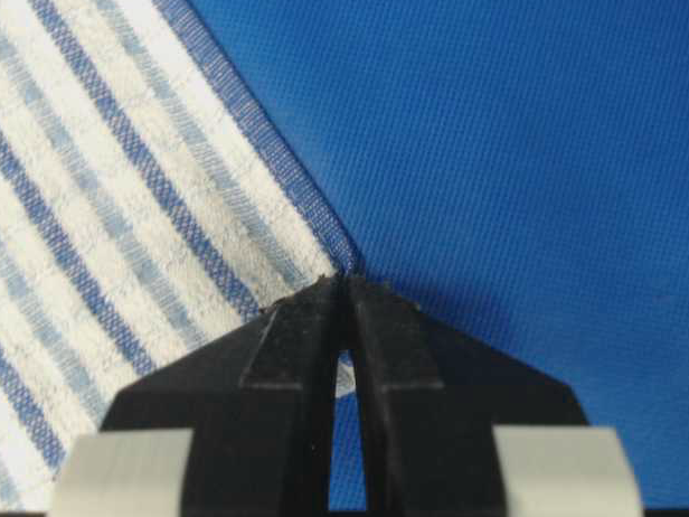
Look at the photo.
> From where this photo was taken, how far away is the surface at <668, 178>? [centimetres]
It's roughly 15.8 cm from the lens.
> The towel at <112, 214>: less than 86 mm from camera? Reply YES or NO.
NO
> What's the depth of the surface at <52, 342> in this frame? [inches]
I'd estimate 6.4 in.
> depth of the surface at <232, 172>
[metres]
Around 0.163 m.
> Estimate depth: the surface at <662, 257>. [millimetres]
It's roughly 157 mm from the lens.
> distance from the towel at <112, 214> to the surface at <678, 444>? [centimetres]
Best guess: 14.1 cm.
